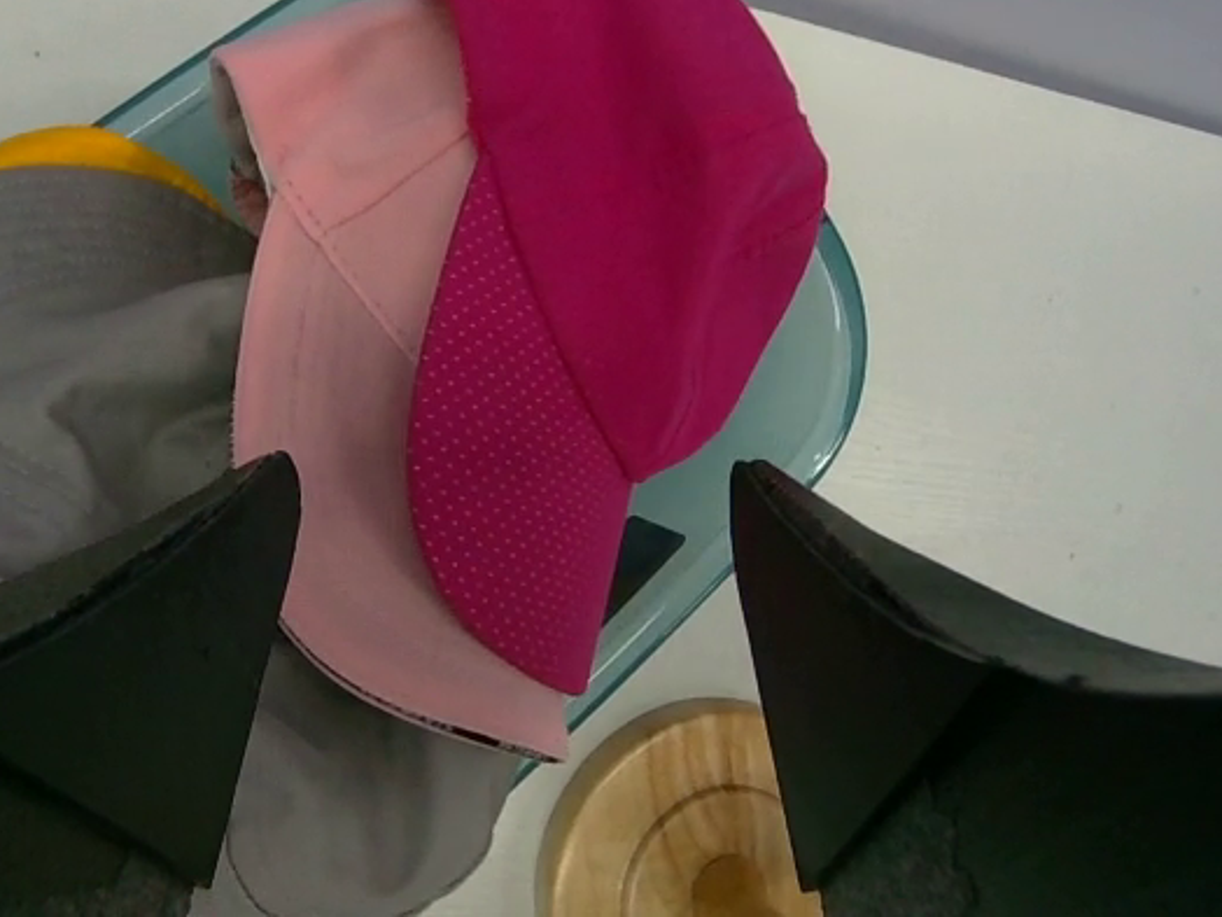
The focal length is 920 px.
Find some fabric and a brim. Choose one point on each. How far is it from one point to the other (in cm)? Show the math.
Fabric: pixel (348, 99), depth ≈ 25.9 cm
Brim: pixel (518, 486), depth ≈ 23.8 cm
Offset in the image plane ≈ 11.7 cm
Depth offset = 25.9 − 23.8 = 2.1 cm
Distance = √(offset in the image plane² + depth offset²) = √(11.7² + 2.1²) = 11.9 cm
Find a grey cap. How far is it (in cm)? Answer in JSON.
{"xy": [22, 332], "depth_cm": 21.1}
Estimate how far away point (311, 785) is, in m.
0.212
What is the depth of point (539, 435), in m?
0.245
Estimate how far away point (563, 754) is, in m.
0.239
